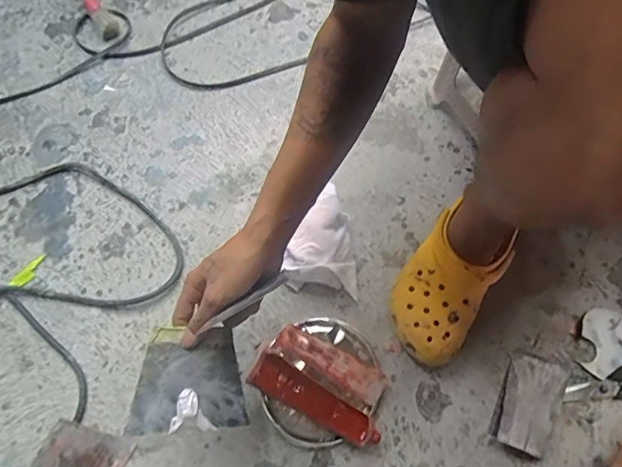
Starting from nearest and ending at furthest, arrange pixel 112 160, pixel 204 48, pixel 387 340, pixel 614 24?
1. pixel 614 24
2. pixel 387 340
3. pixel 112 160
4. pixel 204 48

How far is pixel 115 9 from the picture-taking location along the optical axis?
79.1 centimetres

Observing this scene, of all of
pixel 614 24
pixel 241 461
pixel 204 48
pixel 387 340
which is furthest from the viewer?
pixel 204 48

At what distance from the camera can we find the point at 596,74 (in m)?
0.160

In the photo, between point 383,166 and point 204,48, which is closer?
point 383,166

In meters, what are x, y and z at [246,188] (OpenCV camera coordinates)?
(-0.097, -0.069, 0.669)

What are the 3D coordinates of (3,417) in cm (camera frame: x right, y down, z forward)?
(-37.7, 22.5, 54.4)

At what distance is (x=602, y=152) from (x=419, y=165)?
1.742 ft

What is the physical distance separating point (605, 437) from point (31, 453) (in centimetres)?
69.0

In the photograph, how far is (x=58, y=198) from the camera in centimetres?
65.0

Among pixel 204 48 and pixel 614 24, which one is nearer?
pixel 614 24

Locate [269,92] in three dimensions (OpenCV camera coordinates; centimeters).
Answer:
(-6.8, -23.4, 73.6)

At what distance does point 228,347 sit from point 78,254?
306 millimetres

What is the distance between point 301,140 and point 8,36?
0.655 m

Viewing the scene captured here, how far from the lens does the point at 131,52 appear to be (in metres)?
0.760

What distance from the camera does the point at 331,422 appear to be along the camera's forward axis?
1.748 ft

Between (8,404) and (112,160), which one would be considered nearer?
(8,404)

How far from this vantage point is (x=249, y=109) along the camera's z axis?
2.375ft

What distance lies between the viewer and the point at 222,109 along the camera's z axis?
0.723m

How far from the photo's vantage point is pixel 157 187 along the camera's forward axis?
0.666 m

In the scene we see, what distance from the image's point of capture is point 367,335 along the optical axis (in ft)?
1.920

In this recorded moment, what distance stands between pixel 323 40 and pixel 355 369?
0.378 m

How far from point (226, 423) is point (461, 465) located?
0.958 feet
